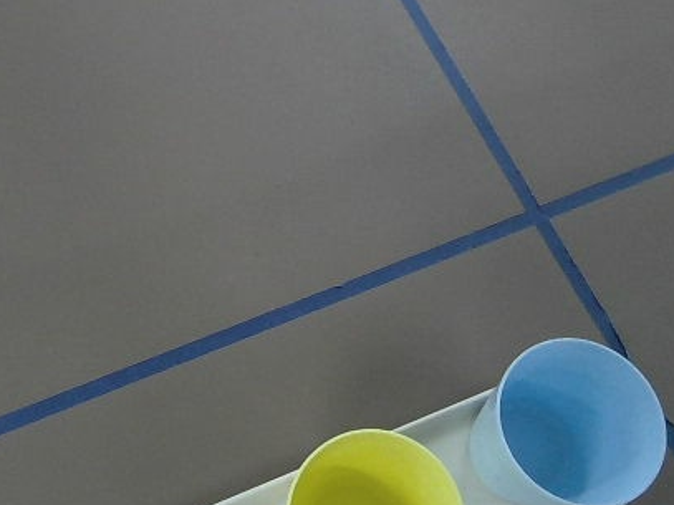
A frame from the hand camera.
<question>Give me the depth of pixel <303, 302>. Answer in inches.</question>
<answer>17.8 inches</answer>
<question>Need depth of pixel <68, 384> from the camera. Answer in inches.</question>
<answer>16.4 inches</answer>
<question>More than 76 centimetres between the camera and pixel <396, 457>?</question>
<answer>no</answer>
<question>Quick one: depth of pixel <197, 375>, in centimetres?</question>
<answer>42.6 centimetres</answer>
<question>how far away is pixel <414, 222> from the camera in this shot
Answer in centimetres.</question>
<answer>48.0 centimetres</answer>
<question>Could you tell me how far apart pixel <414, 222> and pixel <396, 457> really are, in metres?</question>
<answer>0.165 metres</answer>
